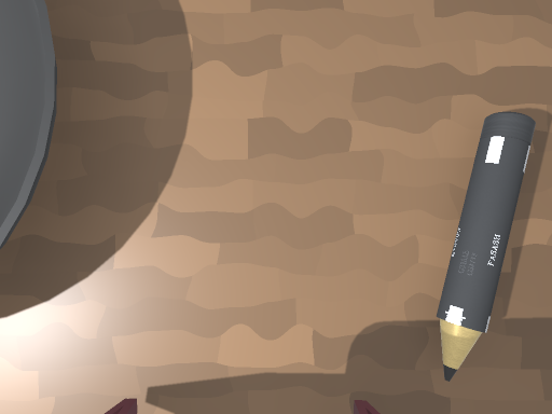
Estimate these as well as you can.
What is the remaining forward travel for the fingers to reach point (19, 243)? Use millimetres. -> approx. 19 mm
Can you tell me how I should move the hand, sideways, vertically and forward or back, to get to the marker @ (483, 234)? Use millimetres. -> 91 mm to the right, 67 mm up, 4 mm forward
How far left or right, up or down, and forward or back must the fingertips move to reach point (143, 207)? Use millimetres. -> 44 mm to the left, 76 mm up, 22 mm forward
